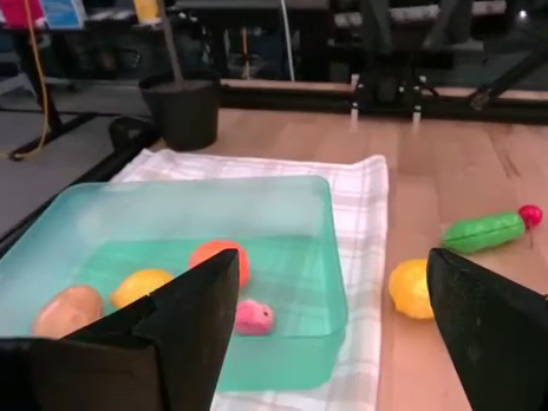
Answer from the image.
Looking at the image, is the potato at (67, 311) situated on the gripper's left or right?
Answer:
Hmm, left.
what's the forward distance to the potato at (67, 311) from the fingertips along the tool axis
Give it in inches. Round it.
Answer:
Estimated 5 inches.
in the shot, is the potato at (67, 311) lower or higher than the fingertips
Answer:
In the shot, the potato at (67, 311) appears lower than the fingertips.
